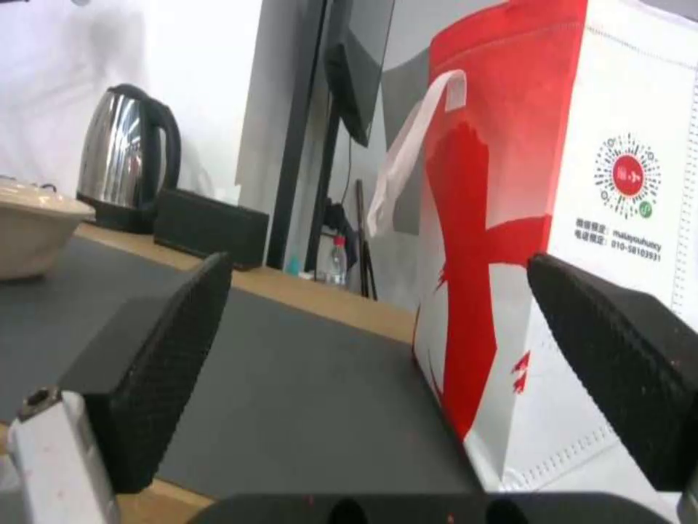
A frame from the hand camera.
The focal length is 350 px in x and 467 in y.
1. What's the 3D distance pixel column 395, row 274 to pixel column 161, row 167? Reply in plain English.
The distance from pixel column 395, row 274 to pixel column 161, row 167 is 216.6 centimeters.
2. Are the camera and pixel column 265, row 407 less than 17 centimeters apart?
No
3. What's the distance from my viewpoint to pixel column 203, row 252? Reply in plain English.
The depth of pixel column 203, row 252 is 77.1 centimeters.
